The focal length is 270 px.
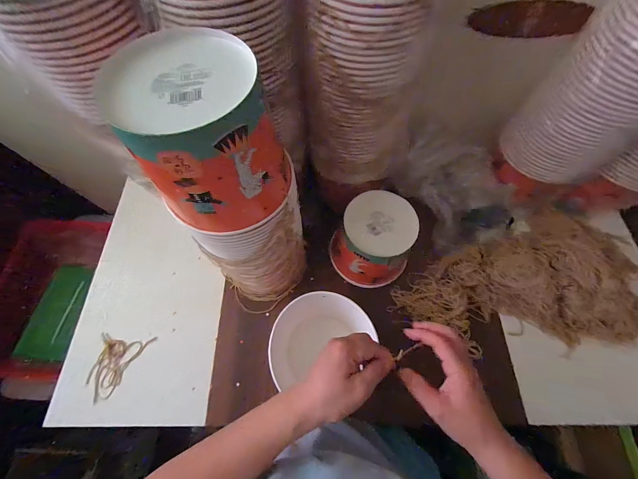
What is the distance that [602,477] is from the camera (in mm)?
577

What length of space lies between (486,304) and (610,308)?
210 mm

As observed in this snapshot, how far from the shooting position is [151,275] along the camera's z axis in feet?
1.834

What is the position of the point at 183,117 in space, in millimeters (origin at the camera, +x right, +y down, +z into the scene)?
(-110, -99, 220)

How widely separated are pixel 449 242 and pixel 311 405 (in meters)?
0.441

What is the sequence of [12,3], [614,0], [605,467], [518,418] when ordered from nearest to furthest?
[12,3] → [614,0] → [518,418] → [605,467]

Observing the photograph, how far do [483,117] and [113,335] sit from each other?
0.808 m

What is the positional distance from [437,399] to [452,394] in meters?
0.016

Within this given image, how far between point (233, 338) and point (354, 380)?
0.321 metres

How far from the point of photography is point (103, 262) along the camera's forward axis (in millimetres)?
582

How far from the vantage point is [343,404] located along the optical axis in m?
0.276

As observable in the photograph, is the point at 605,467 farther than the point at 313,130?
Yes

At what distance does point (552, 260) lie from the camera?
521 millimetres

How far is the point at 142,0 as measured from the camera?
10.60 inches

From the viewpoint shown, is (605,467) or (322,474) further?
(605,467)

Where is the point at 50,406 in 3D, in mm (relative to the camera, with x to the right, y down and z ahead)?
(-471, 293, 476)

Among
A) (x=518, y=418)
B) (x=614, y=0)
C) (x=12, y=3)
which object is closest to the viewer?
(x=12, y=3)

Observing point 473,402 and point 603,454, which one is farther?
point 603,454

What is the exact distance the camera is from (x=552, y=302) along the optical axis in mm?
502

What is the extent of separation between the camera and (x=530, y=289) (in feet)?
1.702

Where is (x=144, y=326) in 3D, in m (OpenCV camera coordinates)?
(-0.340, 0.169, 0.529)

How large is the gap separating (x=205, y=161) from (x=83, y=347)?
52.3 cm

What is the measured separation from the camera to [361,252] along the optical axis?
17.70 inches
